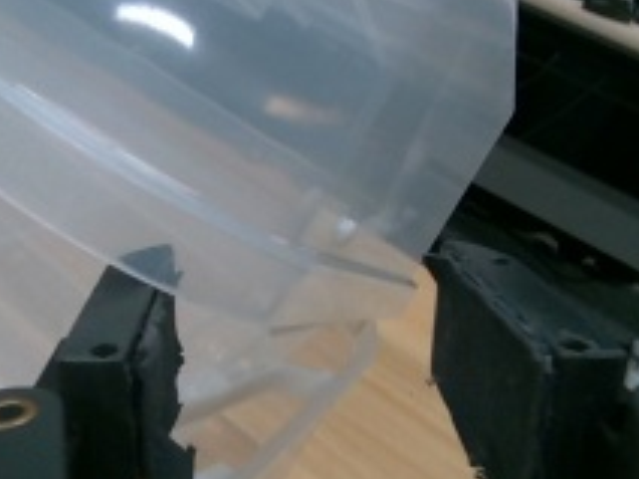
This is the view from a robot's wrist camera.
Is the spot at 37,447 located more distant from the camera compared to the spot at 321,462? (Y/N)

N

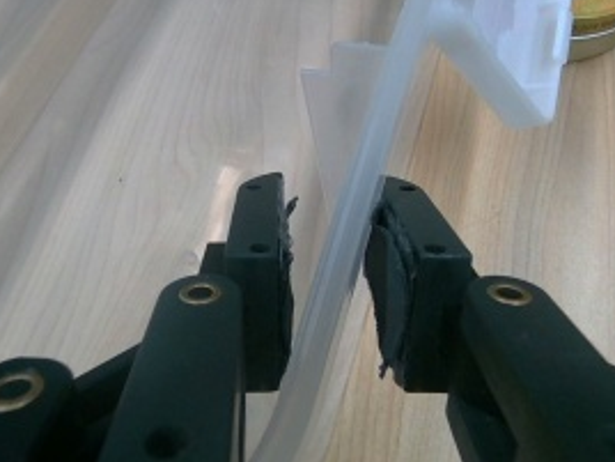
Is the spot at 3,244 located more distant from the camera compared to the spot at 347,352? (Y/N)

Y

